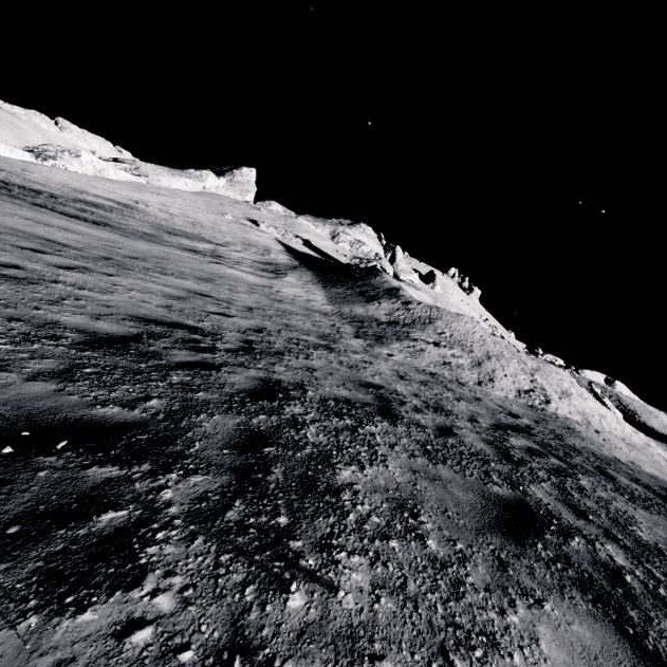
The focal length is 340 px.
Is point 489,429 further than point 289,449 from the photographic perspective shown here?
Yes

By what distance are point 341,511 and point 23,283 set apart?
5907 millimetres

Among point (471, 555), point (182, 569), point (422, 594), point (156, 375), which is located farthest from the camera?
point (156, 375)

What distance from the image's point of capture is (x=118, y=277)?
7996mm

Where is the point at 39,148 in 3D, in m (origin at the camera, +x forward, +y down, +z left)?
(39.50, -21.51, 34.17)

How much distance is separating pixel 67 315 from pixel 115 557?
431cm

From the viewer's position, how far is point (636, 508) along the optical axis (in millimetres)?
5280

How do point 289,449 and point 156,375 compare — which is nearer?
point 289,449

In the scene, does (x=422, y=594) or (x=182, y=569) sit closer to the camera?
(x=182, y=569)

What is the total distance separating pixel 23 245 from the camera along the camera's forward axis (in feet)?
24.2

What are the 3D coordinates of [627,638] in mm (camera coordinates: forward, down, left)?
(2175, 1973, -1899)

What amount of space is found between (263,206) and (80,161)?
23927 mm

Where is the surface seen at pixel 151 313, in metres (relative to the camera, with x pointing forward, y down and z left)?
(6.27, -0.37, 3.36)

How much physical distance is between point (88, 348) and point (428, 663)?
4.34 metres

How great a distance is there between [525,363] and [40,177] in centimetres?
3144

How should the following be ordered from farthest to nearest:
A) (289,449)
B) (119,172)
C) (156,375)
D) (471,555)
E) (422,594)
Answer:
(119,172)
(156,375)
(289,449)
(471,555)
(422,594)

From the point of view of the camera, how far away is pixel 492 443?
6.14m

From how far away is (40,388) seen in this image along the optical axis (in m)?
2.79

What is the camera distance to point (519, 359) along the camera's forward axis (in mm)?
19814

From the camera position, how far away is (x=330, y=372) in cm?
705

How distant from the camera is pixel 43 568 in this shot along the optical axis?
4.63ft

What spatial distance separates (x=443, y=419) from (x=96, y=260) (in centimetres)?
930

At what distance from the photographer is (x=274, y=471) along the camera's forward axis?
2.63m
